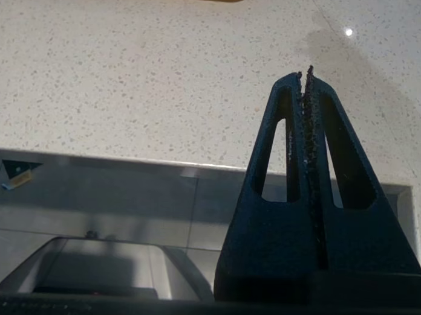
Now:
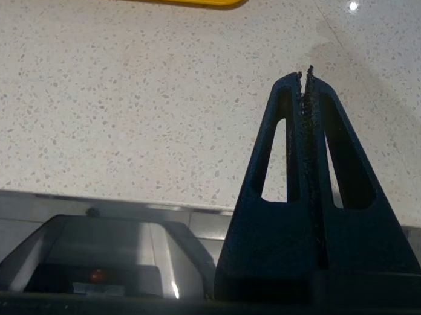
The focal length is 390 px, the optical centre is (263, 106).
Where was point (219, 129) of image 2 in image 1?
[226, 101]
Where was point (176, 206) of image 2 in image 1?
[187, 166]
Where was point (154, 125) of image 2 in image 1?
[168, 97]
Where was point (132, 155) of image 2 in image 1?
[148, 123]
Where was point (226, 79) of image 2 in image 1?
[232, 59]
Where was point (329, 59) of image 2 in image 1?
[324, 43]
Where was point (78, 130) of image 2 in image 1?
[100, 101]
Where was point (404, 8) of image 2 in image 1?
[389, 1]
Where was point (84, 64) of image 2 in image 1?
[106, 46]
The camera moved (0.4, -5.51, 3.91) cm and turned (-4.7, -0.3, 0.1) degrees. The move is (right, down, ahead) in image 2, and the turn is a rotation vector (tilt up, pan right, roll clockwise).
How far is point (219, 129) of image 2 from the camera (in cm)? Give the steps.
Same point in image 1: (226, 101)
Lens distortion: small
Without the rotation = (226, 101) rotated by (4.7, 0.3, -0.1) degrees = (228, 69)
Shift in y = 69 - 129 = -60 px
Pixels from centre = 69 - 106 = -37 px
Depth = (focal length * move down - pixels from centre * move ahead) / shift = (390 * (-5.51) - (-37) * 3.91) / (-60) = (-2148.9 - (-144.67)) / (-60) = -2004.23 / (-60) = 33.4 cm
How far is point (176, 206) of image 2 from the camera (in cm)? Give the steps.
Same point in image 1: (187, 166)
Lens distortion: small
Without the rotation = (187, 166) rotated by (4.7, 0.3, -0.1) degrees = (190, 134)
Shift in y = 134 - 206 = -72 px
Pixels from centre = 134 - 106 = 28 px
Depth = (focal length * move down - pixels from centre * move ahead) / shift = (390 * (-5.51) - 28 * 3.91) / (-72) = (-2148.9 - 109.48) / (-72) = -2258.38 / (-72) = 31.4 cm
